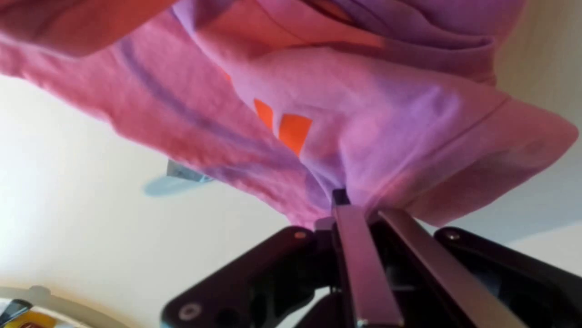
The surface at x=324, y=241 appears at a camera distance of 11.2 cm.
